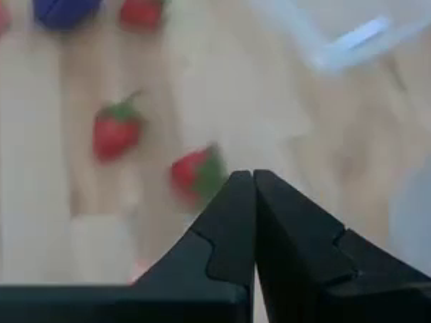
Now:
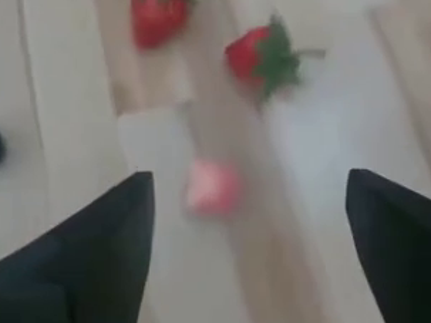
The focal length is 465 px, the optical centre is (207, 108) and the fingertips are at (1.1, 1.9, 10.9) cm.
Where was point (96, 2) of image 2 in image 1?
[63, 117]
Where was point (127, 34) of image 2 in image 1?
[88, 148]
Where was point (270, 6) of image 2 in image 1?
[210, 130]
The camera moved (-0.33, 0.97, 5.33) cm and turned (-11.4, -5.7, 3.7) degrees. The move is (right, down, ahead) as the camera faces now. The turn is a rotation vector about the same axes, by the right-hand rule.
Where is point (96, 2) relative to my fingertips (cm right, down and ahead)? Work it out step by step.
Same point in image 1: (63, 117)
Lens distortion: small
With the camera's turn undone = (63, 117) rotated by (11.4, 5.7, -3.7) degrees = (109, 32)
Shift in y = 32 - 2 = 30 px
Pixels from centre = 32 - 108 = -76 px
Depth = (focal length * move down - pixels from centre * move ahead) / shift = (465 * 0.97 - (-76) * 5.33) / 30 = (451.05 - (-405.08)) / 30 = 856.13 / 30 = 28.5 cm
Right of the camera = (x - centre x) * depth / focal length = (96 - 207) * 28.5 / 465 = -6.8 cm
Down from the camera = (y - centre y) * depth / focal length = (2 - 108) * 28.5 / 465 = -6.5 cm
Offset = (right, down, depth) - fingertips = (-6.8, -6.5, 28.5) - (1.1, 1.9, 10.9) = (-7.9, -8.4, 17.6) cm
Between the fingers? no
